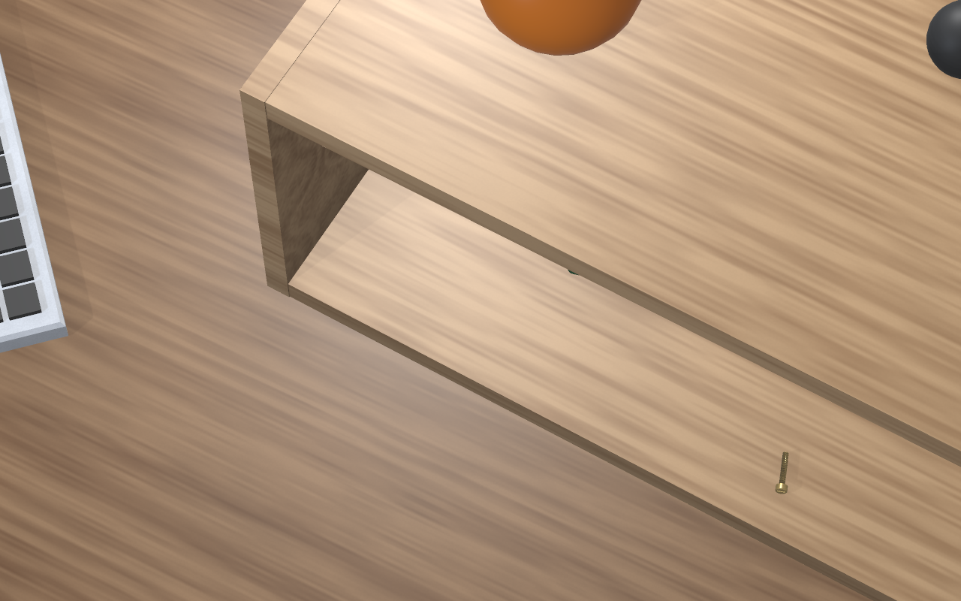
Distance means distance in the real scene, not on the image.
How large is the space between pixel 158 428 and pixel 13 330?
3.42 inches

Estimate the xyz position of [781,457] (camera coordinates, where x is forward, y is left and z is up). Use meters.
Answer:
(1.189, -0.143, -0.074)

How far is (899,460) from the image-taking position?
1.189 meters

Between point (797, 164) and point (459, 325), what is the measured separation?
0.219 metres

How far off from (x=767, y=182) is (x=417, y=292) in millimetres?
227

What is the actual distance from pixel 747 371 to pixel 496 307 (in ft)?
0.414

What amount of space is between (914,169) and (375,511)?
1.003 ft

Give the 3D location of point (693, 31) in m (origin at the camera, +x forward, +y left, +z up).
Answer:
(1.108, -0.094, 0.119)

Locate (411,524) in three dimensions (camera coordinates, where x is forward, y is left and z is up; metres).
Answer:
(1.185, 0.033, -0.106)

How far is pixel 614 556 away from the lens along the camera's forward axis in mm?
1178

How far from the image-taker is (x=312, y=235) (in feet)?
4.042

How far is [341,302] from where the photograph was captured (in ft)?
4.027

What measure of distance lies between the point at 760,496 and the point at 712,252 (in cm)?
17.2

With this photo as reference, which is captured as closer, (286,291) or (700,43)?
(700,43)

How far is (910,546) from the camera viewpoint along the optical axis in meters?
1.168

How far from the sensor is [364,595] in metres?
1.168

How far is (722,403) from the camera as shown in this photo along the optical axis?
120.3 cm

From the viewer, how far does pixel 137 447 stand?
1.204 m

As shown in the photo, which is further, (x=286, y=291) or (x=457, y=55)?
(x=286, y=291)

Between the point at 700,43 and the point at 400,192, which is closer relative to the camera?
the point at 700,43

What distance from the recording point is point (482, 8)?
1.113 metres
